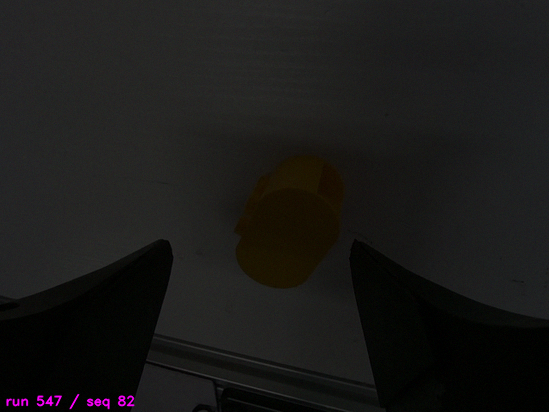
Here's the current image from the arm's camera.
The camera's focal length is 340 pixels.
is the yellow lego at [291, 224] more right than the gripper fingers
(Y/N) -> Y
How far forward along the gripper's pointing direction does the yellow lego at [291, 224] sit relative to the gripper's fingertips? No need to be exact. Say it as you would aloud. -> six millimetres
